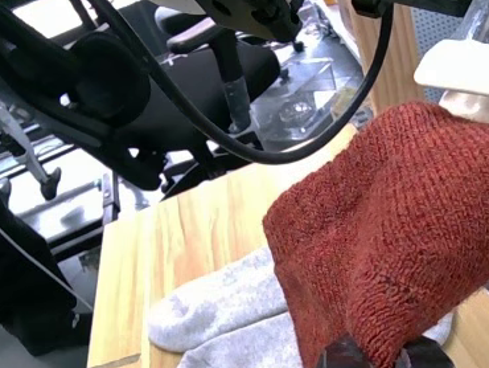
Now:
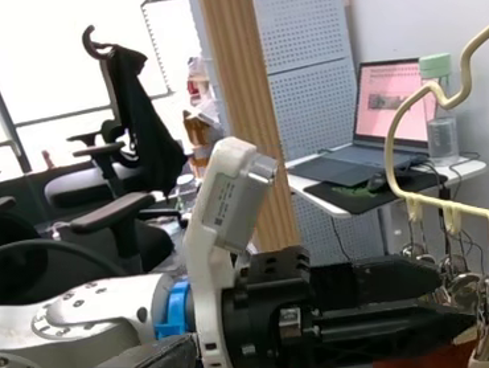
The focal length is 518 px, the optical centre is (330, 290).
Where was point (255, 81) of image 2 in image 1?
out of view
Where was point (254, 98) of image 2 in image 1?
out of view
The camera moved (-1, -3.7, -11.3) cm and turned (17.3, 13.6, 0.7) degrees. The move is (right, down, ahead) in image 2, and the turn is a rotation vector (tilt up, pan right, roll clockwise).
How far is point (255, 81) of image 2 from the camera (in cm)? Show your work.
In image 1: out of view, so can't triangulate
Estimated depth ≈ 51.6 cm
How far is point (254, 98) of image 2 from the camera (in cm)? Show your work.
In image 1: out of view, so can't triangulate
Estimated depth ≈ 52.1 cm
